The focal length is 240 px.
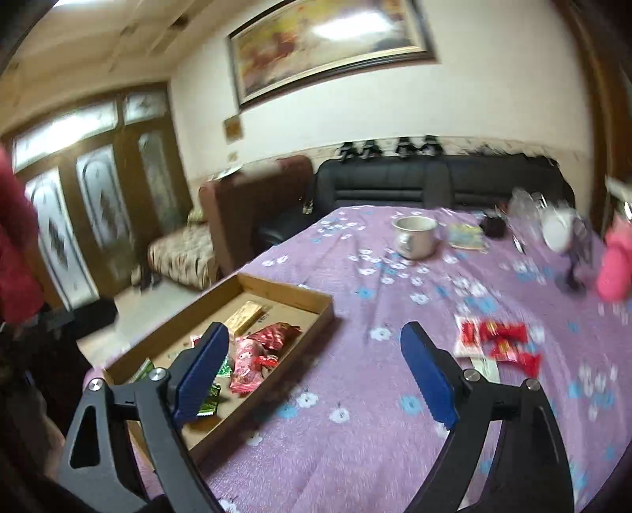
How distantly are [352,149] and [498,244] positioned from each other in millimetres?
1431

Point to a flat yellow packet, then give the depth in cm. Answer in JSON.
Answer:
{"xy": [466, 237], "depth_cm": 45.5}

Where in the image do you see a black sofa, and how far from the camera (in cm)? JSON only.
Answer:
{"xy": [395, 186], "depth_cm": 140.2}

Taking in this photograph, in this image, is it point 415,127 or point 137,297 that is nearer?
point 415,127

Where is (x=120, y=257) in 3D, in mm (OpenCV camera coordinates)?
(-2300, -46, 2239)

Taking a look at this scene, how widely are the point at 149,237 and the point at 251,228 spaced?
1990mm

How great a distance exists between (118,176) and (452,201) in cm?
329.6

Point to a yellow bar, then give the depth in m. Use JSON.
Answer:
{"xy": [245, 314], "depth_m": 0.346}

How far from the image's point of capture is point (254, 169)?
145.1 cm

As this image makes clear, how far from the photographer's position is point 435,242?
17.47 inches

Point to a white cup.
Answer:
(557,233)

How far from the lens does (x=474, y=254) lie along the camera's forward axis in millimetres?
397

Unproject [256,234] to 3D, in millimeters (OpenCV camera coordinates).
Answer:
(-354, -169, 1485)

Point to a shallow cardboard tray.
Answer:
(316, 316)

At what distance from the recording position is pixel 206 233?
222.1cm

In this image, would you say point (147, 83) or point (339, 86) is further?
point (147, 83)

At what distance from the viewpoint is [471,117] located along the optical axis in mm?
1119

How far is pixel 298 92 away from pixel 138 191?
2.210 m

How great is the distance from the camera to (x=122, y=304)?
6.677ft

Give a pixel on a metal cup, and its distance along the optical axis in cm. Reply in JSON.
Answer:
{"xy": [415, 237], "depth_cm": 40.2}

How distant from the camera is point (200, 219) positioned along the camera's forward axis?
8.223 ft

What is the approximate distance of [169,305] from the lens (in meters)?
1.913

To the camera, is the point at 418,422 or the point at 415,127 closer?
the point at 418,422
